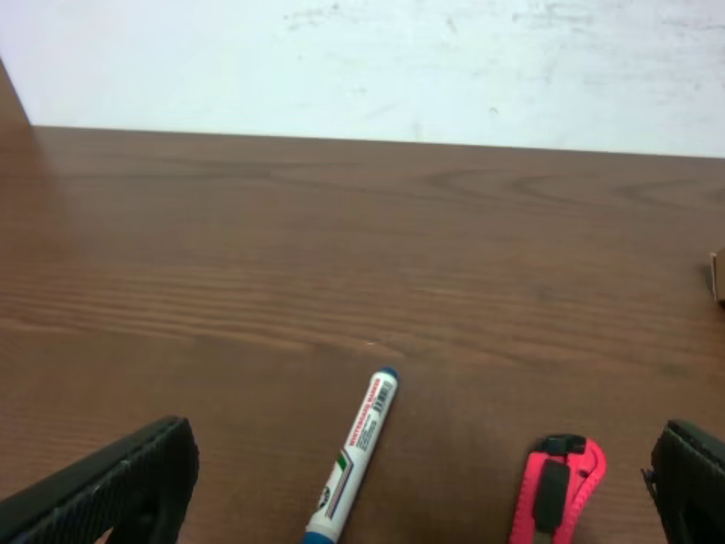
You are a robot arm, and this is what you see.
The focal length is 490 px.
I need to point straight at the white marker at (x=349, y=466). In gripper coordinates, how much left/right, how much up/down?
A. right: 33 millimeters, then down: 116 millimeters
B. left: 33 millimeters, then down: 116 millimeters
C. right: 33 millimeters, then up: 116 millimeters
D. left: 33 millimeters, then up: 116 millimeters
B.
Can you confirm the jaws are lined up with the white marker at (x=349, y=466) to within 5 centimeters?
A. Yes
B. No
B.
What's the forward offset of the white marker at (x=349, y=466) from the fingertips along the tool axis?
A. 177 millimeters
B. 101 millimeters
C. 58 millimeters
B.
